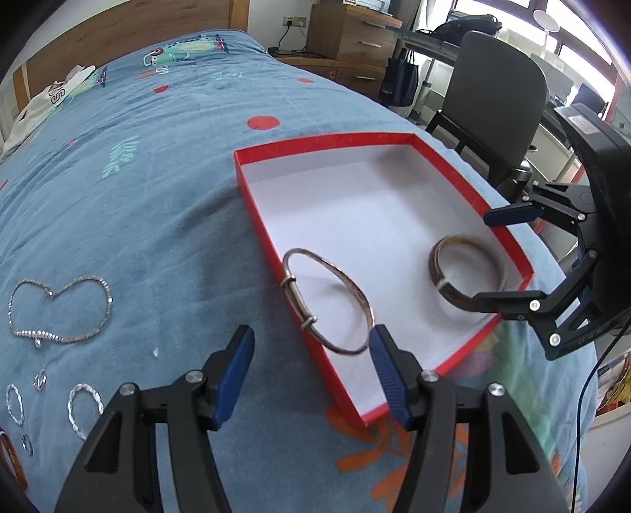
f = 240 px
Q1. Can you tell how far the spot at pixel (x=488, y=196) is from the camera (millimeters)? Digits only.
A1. 268

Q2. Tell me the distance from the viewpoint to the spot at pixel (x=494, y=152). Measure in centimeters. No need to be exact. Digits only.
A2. 63

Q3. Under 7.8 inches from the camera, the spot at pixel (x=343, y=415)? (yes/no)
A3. Yes

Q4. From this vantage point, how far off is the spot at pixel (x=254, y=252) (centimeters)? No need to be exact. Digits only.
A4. 17

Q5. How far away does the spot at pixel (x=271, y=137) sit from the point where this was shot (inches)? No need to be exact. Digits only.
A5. 10

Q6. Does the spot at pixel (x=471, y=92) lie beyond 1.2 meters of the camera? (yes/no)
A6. No

